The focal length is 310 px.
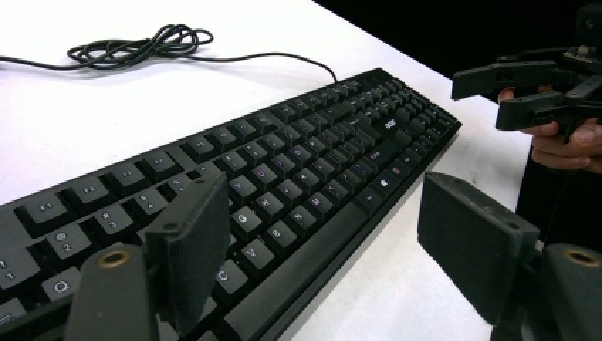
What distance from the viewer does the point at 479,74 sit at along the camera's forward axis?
11.04 inches

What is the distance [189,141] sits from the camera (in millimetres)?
198

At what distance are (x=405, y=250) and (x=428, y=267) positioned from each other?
0.019m

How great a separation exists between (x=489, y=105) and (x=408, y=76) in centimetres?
14.4

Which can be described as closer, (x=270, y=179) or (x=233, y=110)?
(x=270, y=179)

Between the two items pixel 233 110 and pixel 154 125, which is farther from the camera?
pixel 233 110

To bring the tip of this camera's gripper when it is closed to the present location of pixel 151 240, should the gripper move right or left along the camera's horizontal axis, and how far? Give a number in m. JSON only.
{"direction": "left", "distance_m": 0.042}

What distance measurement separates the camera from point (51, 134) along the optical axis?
197mm

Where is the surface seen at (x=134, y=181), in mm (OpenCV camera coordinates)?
(-89, 5, 164)

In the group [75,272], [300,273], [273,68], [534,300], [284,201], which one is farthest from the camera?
[273,68]

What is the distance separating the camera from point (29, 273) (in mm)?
121

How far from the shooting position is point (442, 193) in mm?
85

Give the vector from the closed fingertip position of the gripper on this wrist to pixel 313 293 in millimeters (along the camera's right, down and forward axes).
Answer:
(-3, 56, 46)

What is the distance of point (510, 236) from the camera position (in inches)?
2.56

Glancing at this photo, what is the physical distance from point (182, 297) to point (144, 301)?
1.7 centimetres

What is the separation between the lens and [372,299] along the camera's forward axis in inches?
7.24

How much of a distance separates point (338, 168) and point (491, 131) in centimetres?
29.9

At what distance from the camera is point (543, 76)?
10.72 inches

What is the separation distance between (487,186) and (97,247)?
33.4 cm

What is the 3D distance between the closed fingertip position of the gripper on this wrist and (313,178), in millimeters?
98

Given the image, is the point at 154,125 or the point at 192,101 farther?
the point at 192,101

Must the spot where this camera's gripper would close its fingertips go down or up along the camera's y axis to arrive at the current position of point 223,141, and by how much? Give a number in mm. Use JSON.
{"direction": "up", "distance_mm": 27}

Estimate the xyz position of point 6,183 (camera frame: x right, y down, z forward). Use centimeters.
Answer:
(-15.9, 0.7, 16.5)

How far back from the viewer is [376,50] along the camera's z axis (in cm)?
50.0

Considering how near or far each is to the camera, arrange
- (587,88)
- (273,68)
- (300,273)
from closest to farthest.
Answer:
(300,273)
(587,88)
(273,68)

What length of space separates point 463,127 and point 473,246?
369mm

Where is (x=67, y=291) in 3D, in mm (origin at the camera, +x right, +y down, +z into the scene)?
(-92, 48, 121)
